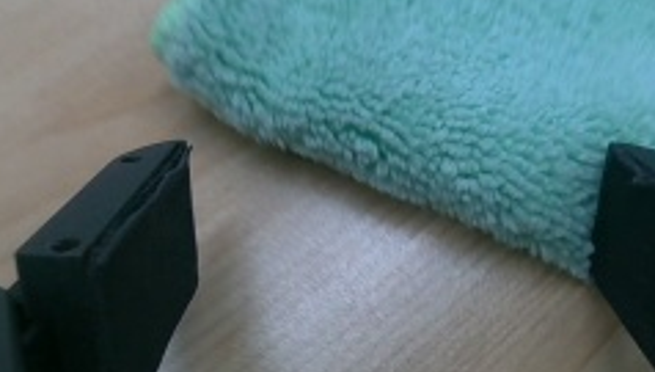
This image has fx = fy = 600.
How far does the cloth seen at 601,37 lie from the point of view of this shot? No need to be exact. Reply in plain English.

The camera sees the cloth seen at 601,37 at a depth of 11 centimetres.

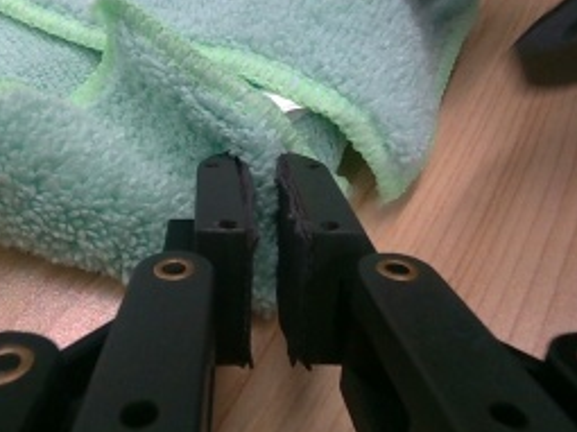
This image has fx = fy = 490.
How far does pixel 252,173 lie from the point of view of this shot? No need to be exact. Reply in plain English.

The camera sees pixel 252,173 at a depth of 10 centimetres.

